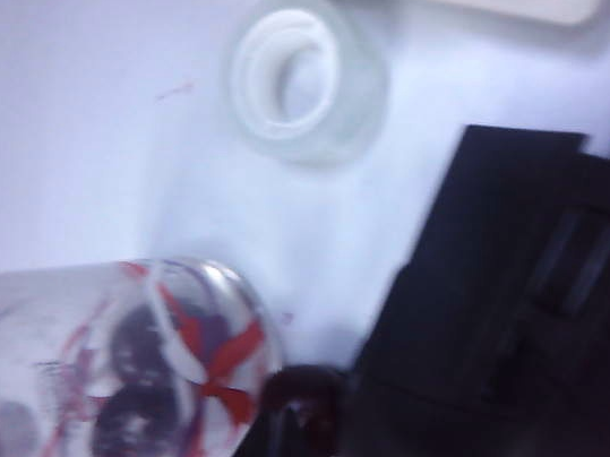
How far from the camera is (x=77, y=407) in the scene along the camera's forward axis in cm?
11.6

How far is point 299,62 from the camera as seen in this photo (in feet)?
0.503

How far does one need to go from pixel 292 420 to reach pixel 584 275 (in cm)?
6.0

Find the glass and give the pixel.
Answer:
(127,378)

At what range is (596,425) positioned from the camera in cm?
9.6

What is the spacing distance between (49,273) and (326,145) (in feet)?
0.270

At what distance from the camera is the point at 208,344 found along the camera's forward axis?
14.3cm

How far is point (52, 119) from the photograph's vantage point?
227 mm

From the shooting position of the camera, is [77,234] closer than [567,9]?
No

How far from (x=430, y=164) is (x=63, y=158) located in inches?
6.39

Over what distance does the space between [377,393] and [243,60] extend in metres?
0.102

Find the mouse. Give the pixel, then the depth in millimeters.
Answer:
(510, 327), 99 millimeters

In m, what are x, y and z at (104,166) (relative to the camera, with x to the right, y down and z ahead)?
(-0.081, -0.025, 0.213)

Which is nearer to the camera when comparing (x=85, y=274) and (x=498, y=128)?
(x=498, y=128)

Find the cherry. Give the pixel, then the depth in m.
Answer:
(300, 399), 0.143 m

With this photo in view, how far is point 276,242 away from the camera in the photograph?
0.551 ft

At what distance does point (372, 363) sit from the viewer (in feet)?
0.380

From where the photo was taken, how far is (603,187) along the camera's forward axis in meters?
0.097

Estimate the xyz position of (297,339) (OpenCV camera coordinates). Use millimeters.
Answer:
(-2, 36, 166)

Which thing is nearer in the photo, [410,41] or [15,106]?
[410,41]
